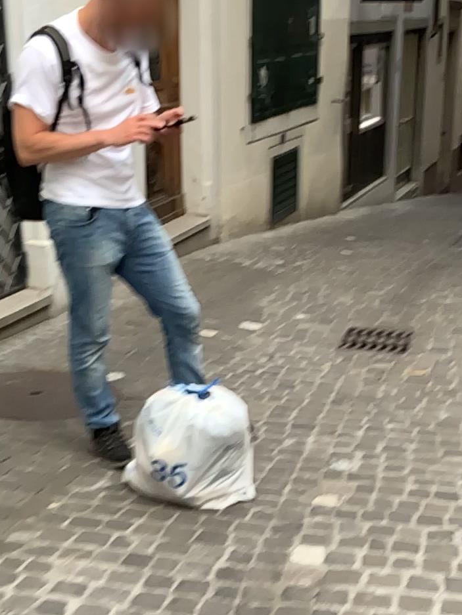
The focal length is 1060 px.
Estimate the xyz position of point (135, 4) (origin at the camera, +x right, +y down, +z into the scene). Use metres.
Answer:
(-0.30, -0.95, 3.46)

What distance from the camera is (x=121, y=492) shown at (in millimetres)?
3606

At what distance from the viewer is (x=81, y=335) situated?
3731 mm

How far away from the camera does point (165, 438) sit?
11.1 ft

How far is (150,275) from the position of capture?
3.78 metres

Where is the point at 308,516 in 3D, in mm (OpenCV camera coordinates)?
(253, 685, 3400)

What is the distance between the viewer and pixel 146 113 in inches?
138

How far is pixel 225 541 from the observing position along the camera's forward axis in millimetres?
3240

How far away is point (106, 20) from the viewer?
3.46 metres

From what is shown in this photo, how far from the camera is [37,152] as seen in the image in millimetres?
3569

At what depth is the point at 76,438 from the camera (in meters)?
4.09
